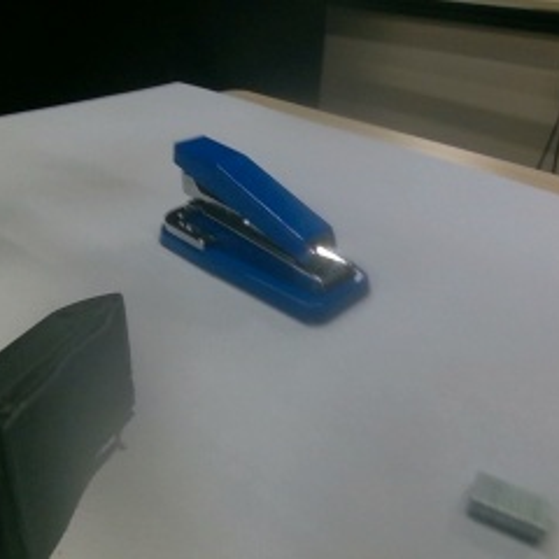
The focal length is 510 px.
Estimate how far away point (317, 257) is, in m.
0.262
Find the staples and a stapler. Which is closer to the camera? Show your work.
Staples: at (508, 508), depth ~ 16.6 cm
Stapler: at (262, 231), depth ~ 27.1 cm
Comparison: 16.6 < 27.1
Answer: staples
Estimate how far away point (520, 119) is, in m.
1.394
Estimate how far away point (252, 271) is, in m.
0.275
